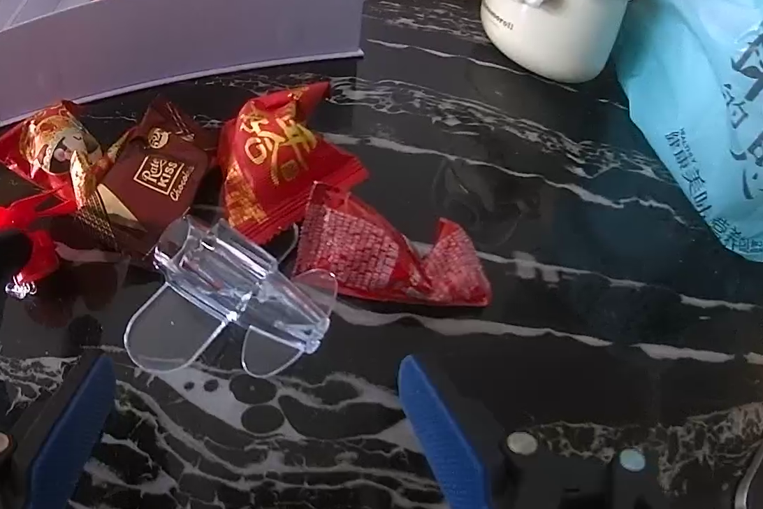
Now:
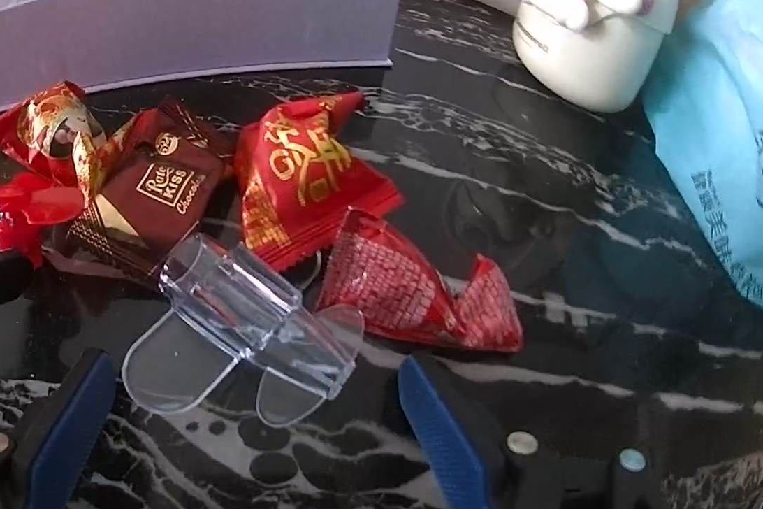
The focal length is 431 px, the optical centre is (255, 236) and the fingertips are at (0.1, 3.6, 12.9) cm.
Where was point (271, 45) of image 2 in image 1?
[250, 45]
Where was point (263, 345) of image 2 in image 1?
[244, 307]
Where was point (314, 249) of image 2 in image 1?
[290, 223]
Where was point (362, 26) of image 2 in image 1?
[332, 21]
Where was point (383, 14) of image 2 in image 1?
[350, 8]
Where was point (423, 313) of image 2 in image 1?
[390, 272]
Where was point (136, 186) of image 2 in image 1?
[133, 176]
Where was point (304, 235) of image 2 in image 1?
[279, 211]
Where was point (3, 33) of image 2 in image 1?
[1, 53]
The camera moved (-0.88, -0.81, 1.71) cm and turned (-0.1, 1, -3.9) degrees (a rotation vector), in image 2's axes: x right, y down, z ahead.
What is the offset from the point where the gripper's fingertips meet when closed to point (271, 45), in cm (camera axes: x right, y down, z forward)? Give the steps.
Same point in image 1: (250, 45)
Lens distortion: too large to triangulate
Depth by eye ≈ 20.0 cm
Right of the camera ≈ 0.8 cm
Down from the camera ≈ -9.6 cm
Offset = (right, down, depth) - fingertips = (0.8, -9.6, 20.0) - (0.1, 3.6, 12.9) = (0.7, -13.2, 7.1) cm
Is that point where the fingertips would close? no
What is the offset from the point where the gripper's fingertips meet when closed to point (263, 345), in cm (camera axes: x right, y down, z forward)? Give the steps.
Same point in image 1: (244, 307)
Lens distortion: small
Without the rotation = (244, 307) rotated by (0.1, -1, 3.9) degrees = (232, 305)
Parallax in y = 305 - 345 = -40 px
Pixels from centre = 305 - 236 = 69 px
Depth = (focal length * move down - pixels from centre * move ahead) / parallax = (431 * (-0.81) - 69 * 1.71) / (-40) = (-349.11 - 117.99) / (-40) = -467.1 / (-40) = 11.7 cm
Right of the camera = (x - centre x) * depth / focal length = (263 - 255) * 11.7 / 431 = 0.2 cm
Down from the camera = (y - centre y) * depth / focal length = (345 - 236) * 11.7 / 431 = 3.0 cm
Offset = (right, down, depth) - fingertips = (0.2, 3.0, 11.7) - (0.1, 3.6, 12.9) = (0.1, -0.6, -1.2) cm
Is that point where the fingertips would close? yes
